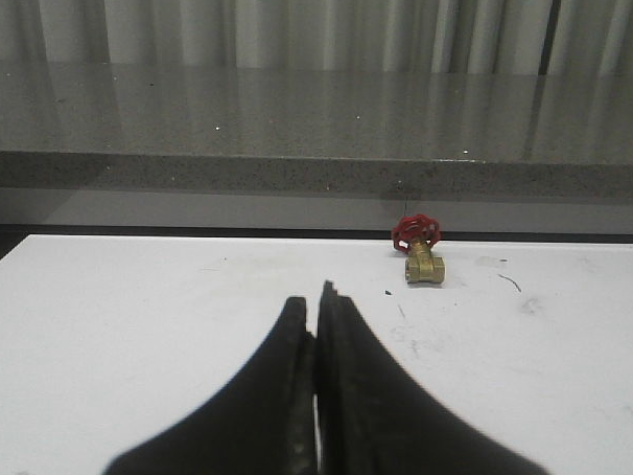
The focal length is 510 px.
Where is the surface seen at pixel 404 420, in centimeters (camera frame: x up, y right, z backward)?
(-2.5, 1.2, -7.2)

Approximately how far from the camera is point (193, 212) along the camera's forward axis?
1.910 ft

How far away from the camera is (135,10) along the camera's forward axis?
1.077 meters

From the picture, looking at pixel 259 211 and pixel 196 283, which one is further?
pixel 259 211

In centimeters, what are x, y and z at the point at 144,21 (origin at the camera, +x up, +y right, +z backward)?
(46.1, -36.7, -108.9)

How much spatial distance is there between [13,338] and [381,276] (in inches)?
12.72

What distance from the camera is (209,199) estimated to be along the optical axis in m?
0.573

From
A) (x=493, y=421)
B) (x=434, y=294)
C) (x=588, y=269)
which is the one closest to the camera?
(x=493, y=421)

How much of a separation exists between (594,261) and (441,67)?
70.2 cm

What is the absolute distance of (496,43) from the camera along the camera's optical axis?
113.0 cm

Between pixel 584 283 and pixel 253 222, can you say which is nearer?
pixel 584 283

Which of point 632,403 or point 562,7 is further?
point 562,7

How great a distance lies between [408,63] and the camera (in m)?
1.133

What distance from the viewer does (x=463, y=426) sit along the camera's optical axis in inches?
2.82

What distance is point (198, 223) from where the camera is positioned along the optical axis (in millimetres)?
588

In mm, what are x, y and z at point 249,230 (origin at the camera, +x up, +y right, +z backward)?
(8, -78, -596)

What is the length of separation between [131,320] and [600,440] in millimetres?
358

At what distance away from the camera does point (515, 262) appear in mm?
542

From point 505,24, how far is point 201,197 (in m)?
0.881

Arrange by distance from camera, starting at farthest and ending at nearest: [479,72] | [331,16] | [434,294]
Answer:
[479,72] → [331,16] → [434,294]

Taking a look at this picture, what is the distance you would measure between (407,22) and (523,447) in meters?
0.967

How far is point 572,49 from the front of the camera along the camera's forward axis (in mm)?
1132

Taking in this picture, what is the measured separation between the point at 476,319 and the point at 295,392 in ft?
1.301
